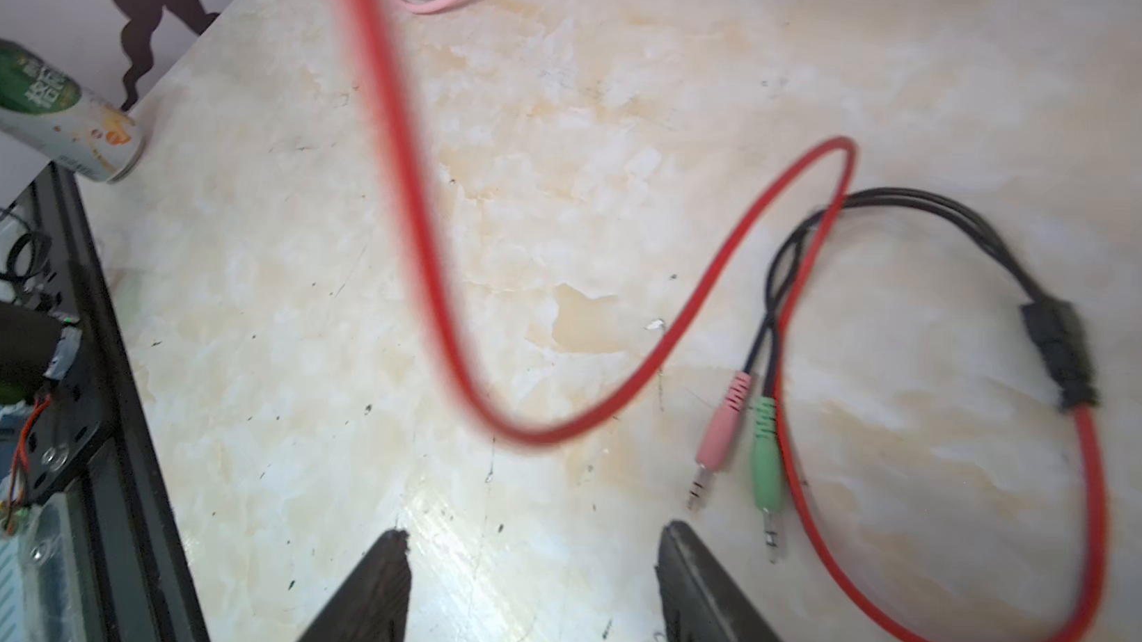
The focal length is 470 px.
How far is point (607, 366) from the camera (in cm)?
19.6
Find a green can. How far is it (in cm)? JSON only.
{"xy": [1, 84], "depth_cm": 35.9}
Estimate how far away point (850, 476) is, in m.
0.15
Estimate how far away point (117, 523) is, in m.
0.27
